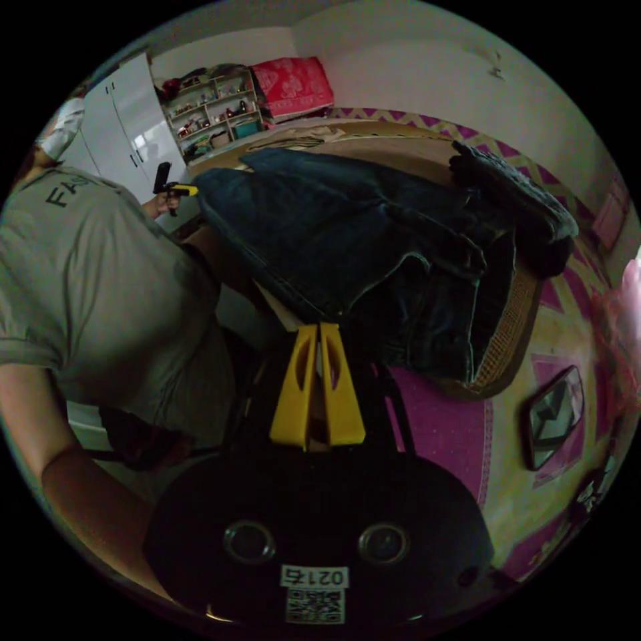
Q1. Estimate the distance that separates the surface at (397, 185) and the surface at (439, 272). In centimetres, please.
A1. 38.8 cm

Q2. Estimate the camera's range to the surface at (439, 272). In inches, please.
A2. 11.1 in

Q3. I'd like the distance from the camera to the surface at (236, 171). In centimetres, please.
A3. 78.4 cm

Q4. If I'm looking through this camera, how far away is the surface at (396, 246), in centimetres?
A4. 32.2 cm

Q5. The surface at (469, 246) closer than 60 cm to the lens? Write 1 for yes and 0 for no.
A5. 1

